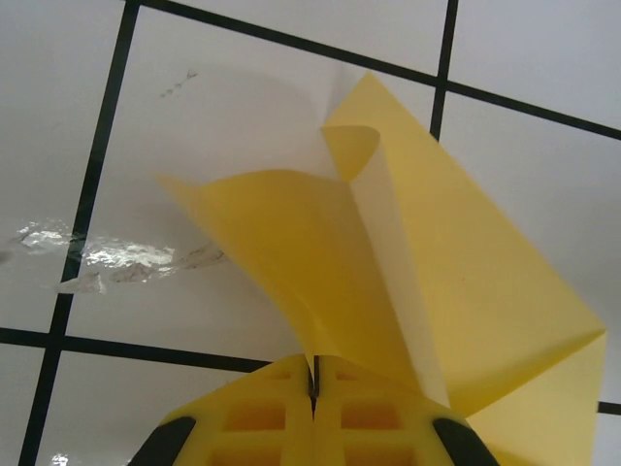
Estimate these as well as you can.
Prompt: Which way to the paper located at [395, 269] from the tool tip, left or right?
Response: right

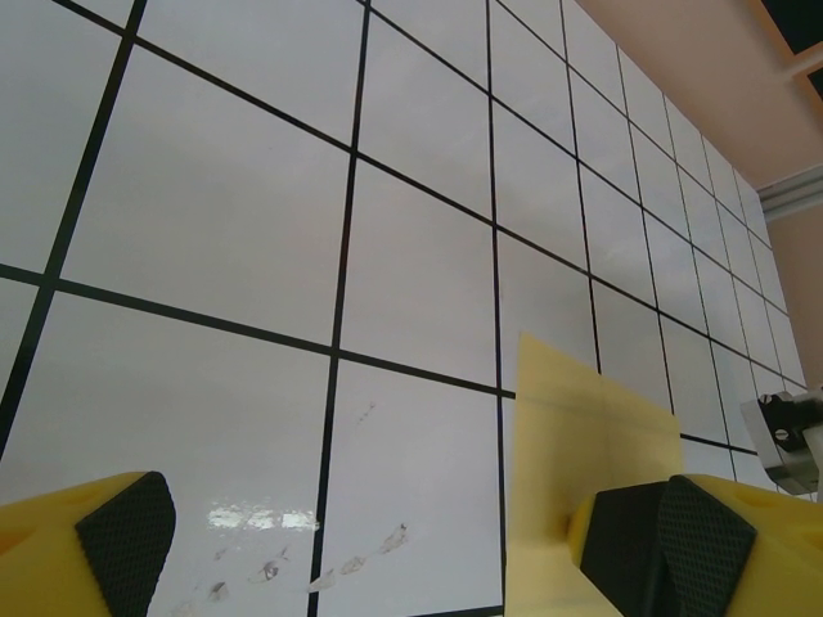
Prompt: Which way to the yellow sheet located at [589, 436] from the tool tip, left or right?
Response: right

